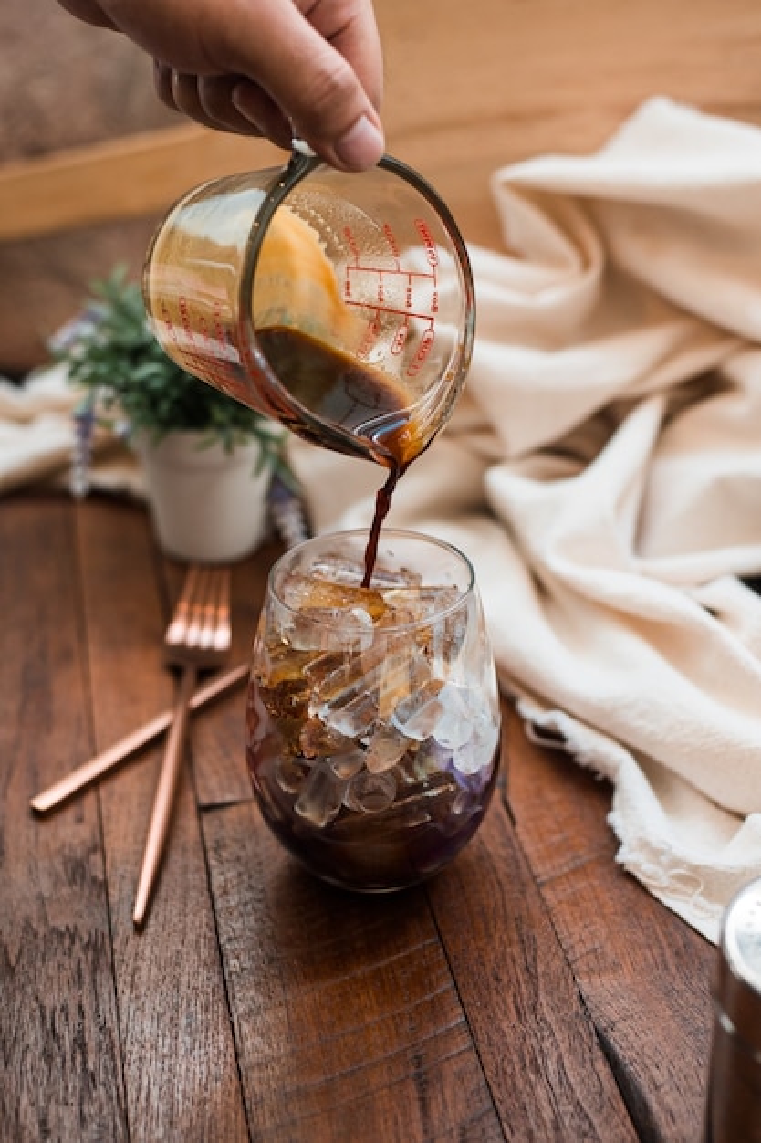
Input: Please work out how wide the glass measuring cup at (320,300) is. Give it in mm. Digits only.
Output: 100
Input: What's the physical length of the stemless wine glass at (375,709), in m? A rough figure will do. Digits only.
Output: 0.13
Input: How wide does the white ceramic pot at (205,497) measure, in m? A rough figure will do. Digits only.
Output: 0.08
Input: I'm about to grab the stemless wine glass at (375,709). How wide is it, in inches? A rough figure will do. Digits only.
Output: 3
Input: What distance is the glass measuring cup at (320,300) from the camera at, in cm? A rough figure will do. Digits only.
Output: 68
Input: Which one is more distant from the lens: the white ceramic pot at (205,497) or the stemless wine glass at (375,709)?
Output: white ceramic pot
